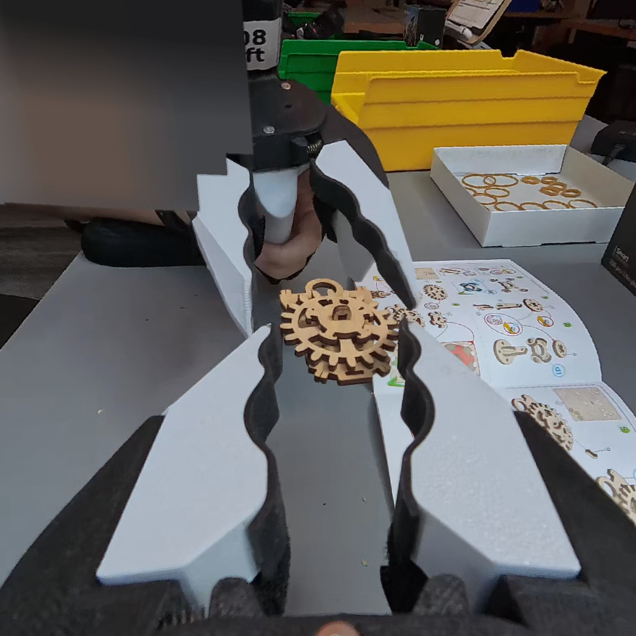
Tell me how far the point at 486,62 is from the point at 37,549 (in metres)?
0.788

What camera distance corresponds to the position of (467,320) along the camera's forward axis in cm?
26.7

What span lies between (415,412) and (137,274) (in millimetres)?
317

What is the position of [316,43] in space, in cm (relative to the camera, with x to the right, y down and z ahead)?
(0.3, -52.0, 86.4)

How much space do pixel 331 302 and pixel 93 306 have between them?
9.32 inches

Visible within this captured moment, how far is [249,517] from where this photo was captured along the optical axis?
0.068m

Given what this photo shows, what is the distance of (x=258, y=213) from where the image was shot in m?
0.247

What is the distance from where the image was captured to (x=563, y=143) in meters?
0.541

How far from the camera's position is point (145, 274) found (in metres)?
0.359

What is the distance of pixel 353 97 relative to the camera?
661 millimetres

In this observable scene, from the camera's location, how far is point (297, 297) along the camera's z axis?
0.164 m

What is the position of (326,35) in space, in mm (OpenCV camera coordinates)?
(29, -674, 1088)

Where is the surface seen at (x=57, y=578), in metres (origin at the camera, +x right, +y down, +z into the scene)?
(-0.038, 0.039, 0.060)

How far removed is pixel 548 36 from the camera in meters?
3.801

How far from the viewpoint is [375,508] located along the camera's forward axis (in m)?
0.184
